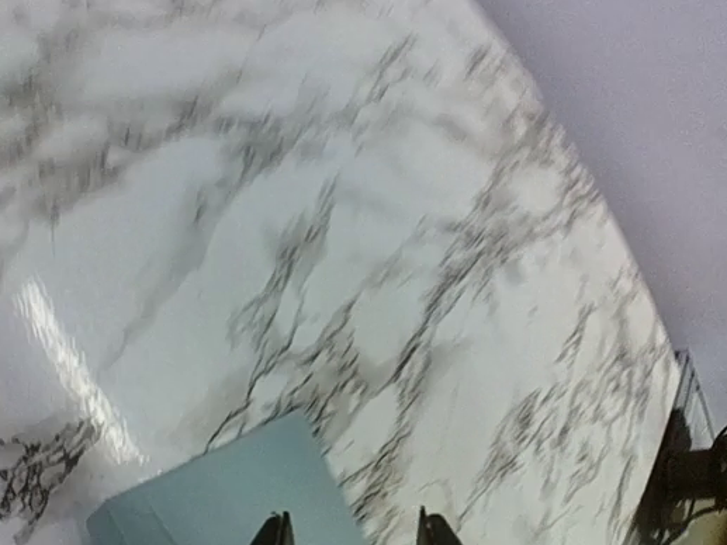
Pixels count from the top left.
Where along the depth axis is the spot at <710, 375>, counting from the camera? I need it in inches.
~23.1 inches
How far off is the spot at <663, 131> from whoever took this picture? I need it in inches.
~19.8 inches
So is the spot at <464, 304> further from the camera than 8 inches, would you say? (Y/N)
Y
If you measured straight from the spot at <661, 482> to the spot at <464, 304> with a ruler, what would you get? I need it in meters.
~0.364 meters
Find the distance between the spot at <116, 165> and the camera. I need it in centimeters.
~22.3 centimeters
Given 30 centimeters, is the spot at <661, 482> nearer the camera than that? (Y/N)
N
